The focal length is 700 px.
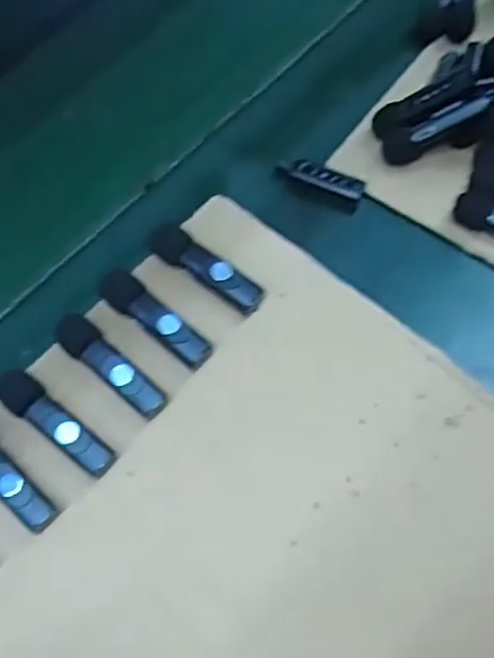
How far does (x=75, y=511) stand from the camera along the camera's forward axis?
0.305m

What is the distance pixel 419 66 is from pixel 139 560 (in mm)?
355

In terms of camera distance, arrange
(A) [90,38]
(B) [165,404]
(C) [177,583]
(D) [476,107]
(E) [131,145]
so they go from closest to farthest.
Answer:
(C) [177,583]
(B) [165,404]
(D) [476,107]
(E) [131,145]
(A) [90,38]

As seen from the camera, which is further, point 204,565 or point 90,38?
point 90,38

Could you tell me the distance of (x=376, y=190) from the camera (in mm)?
430

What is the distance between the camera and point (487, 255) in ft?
1.349

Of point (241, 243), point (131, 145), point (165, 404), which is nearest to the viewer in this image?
point (165, 404)

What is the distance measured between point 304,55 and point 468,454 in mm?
297

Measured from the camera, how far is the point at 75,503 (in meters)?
0.306

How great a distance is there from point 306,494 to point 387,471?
38mm

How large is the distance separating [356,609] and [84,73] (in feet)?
1.327

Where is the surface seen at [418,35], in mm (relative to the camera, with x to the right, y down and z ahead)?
(114, -194, 480)

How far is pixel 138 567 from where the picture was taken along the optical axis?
0.973ft

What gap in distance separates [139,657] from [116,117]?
34.8 cm

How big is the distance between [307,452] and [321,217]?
0.169 m

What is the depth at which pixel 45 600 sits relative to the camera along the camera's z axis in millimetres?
292

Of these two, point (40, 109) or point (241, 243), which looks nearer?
point (241, 243)

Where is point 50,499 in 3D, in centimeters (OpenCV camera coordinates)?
(-8.8, 7.6, 30.5)

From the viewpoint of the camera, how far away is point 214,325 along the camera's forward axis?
1.125 ft

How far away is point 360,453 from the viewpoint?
31.5 cm

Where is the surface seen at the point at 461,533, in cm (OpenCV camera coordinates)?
(9.3, 8.9, 29.9)

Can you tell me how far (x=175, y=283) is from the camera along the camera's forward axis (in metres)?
0.353

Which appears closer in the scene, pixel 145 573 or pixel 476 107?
pixel 145 573
